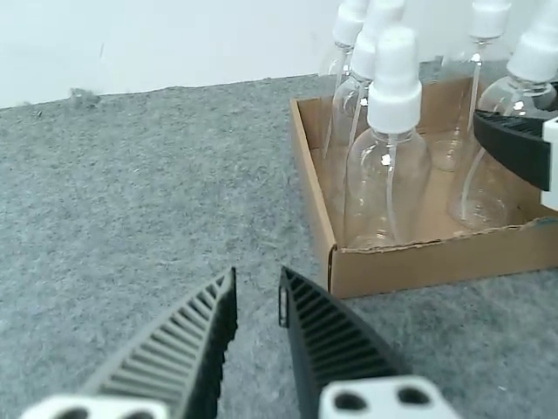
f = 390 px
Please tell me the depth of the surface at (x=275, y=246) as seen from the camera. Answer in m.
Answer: 0.291 meters
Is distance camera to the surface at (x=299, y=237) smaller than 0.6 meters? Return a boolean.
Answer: true
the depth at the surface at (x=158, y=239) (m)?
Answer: 0.307 meters
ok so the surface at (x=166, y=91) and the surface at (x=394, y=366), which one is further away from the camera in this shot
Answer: the surface at (x=166, y=91)
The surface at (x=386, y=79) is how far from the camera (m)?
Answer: 0.185 meters
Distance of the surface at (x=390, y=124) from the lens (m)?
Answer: 0.194 meters
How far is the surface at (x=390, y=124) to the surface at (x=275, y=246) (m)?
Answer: 0.131 meters
